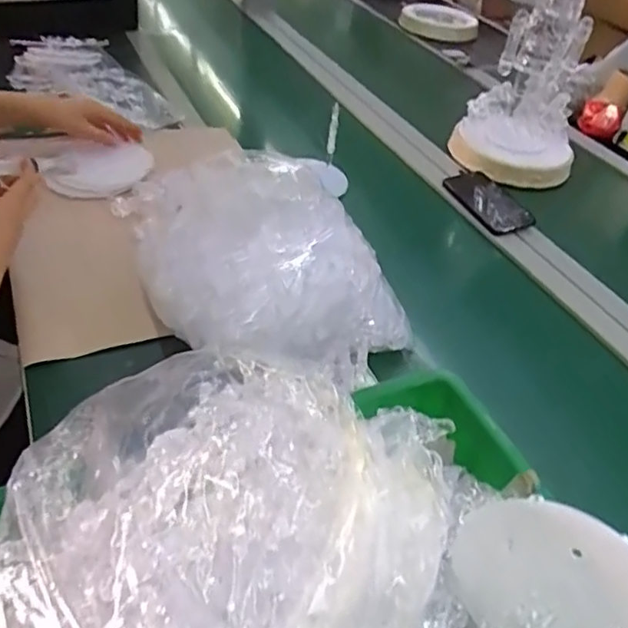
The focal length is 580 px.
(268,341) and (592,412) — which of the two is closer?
(268,341)

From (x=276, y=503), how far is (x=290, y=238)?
332mm

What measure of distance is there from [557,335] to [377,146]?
60.5 centimetres

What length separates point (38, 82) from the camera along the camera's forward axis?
1105 mm

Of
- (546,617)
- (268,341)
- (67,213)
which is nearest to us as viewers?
(546,617)

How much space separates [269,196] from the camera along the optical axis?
69.0 cm

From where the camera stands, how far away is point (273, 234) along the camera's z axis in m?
0.611

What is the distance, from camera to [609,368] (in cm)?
129.5

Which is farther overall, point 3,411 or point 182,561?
point 3,411

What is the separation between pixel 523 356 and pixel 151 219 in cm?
92.0

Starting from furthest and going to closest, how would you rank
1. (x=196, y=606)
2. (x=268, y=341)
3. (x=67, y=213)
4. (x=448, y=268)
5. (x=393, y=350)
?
(x=448, y=268), (x=67, y=213), (x=393, y=350), (x=268, y=341), (x=196, y=606)

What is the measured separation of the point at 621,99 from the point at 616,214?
0.228 metres

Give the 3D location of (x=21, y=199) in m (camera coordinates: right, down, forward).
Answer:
(-0.316, -0.123, 0.623)

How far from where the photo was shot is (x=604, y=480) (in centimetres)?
139.0

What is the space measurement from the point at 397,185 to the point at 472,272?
26.3 centimetres

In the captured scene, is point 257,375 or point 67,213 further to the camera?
point 67,213

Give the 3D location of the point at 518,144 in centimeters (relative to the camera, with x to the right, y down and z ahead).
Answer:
(34.9, -28.9, 99.4)

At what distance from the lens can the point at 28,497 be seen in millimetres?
352

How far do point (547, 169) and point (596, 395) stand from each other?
2.005 ft

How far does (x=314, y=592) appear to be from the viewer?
290mm

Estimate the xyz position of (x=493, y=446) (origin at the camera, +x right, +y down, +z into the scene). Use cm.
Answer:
(16.0, 11.8, 52.0)

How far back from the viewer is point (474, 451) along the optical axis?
52.8cm

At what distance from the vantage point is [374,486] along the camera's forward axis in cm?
33.2
